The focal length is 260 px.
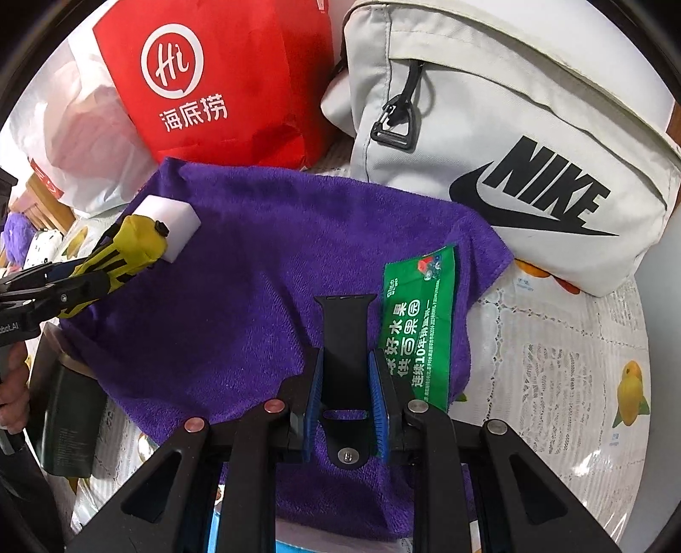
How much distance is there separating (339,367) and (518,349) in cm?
12.8

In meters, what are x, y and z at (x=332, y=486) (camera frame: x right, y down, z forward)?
(-0.007, 0.102, 0.108)

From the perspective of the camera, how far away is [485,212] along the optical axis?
0.507 feet

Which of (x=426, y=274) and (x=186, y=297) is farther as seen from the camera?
(x=186, y=297)

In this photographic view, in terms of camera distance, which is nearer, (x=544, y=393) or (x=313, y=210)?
(x=544, y=393)

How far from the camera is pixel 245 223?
211 mm

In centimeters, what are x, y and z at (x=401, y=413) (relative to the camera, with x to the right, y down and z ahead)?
(1.7, 3.9, 7.4)

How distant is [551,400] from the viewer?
0.130 metres

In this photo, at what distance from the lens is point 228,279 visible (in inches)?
7.33

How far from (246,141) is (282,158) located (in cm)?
4.1

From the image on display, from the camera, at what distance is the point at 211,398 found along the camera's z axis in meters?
0.143

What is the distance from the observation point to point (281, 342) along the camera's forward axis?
0.517 ft

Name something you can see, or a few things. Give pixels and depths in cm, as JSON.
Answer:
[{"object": "green sachet", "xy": [422, 328], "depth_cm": 13.4}, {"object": "purple towel", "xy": [256, 264], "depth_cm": 19.0}]

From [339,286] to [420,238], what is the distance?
0.065 m

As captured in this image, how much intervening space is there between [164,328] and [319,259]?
13.5cm

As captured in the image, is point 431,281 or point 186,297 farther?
point 186,297

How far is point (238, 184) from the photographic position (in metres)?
0.211

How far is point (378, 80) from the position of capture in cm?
13.9
